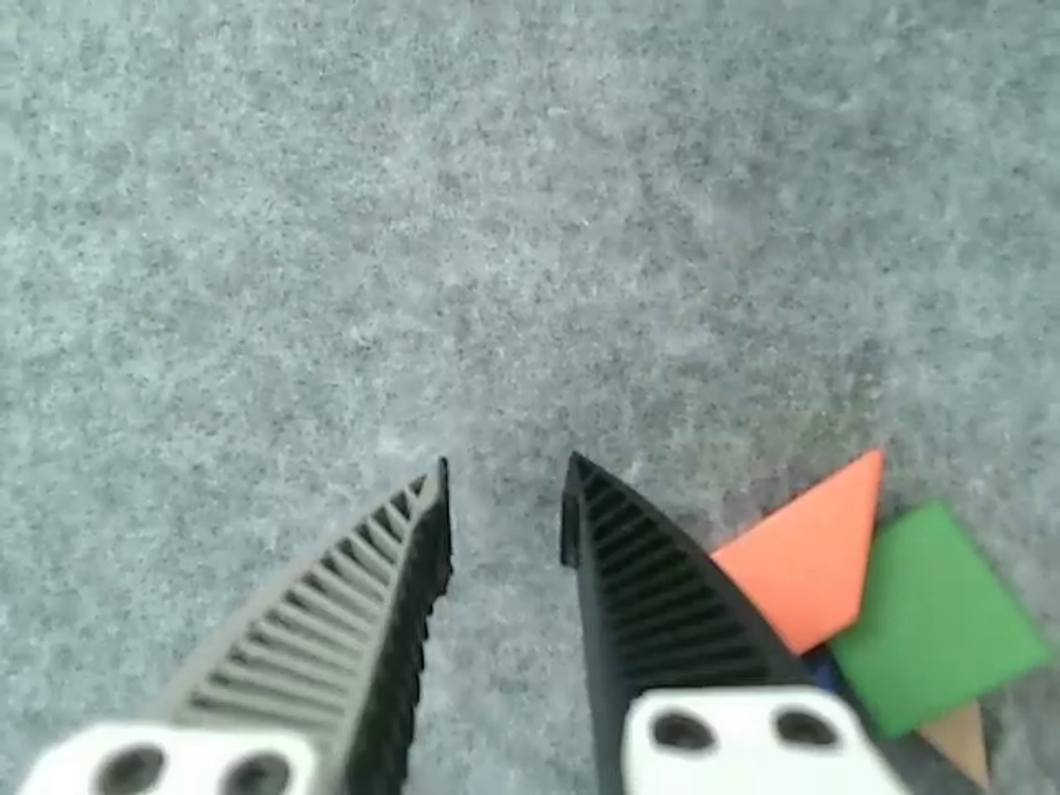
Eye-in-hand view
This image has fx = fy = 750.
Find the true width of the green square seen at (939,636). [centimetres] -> Roughly 3 cm.
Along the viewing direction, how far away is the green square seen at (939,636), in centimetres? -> Roughly 15 cm.
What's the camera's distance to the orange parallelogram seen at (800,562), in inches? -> Roughly 6 in.
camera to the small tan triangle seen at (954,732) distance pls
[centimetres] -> Roughly 15 cm.
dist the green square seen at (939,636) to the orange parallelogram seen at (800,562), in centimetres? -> Roughly 3 cm.
